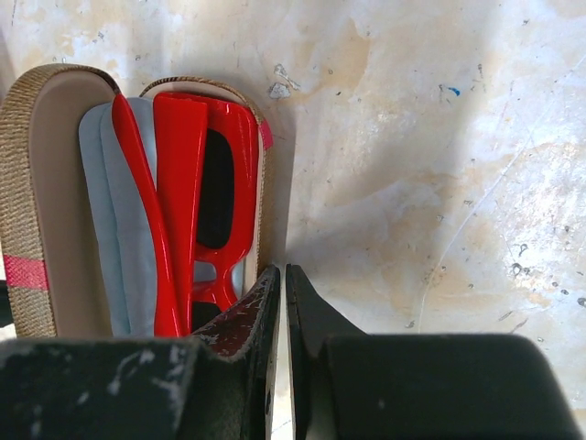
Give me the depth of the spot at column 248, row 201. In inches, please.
Estimated at 4.8in.
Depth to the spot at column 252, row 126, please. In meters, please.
That's 0.114m.
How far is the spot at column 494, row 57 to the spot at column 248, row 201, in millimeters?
Around 86mm.
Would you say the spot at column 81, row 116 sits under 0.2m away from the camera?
Yep
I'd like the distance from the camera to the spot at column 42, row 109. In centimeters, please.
I'd say 9.2cm.
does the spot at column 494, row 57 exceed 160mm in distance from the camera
Nope
